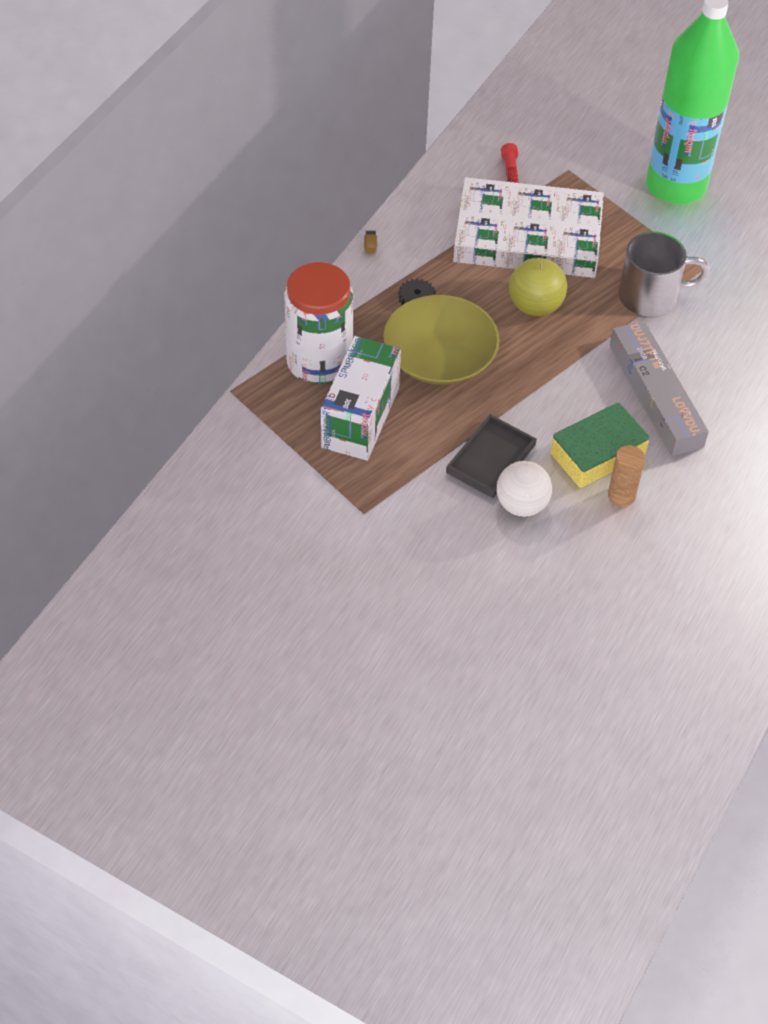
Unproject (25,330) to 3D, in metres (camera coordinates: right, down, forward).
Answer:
(-0.490, -0.248, 2.300)

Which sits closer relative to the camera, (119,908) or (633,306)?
(119,908)

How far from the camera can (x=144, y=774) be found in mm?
1836

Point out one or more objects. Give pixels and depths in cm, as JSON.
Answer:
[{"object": "tray", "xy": [490, 454], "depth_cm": 209.8}, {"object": "jar", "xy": [318, 321], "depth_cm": 205.8}]

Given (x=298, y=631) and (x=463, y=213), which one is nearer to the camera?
(x=298, y=631)

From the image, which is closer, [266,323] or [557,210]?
[557,210]

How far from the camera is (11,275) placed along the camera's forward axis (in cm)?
220.9

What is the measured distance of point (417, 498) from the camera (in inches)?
81.18

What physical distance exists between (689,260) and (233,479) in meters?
0.67

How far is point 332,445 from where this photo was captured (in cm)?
209.0

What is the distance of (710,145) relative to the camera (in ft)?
7.53

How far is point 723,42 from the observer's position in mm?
2171

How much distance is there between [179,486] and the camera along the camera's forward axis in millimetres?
2064

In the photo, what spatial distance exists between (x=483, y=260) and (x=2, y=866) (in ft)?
3.92

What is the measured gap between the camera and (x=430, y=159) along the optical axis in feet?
7.92

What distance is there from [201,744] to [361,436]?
0.44 m

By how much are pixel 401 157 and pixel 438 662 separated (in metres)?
1.59

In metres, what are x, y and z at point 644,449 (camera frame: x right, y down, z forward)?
(0.324, -0.078, 2.094)
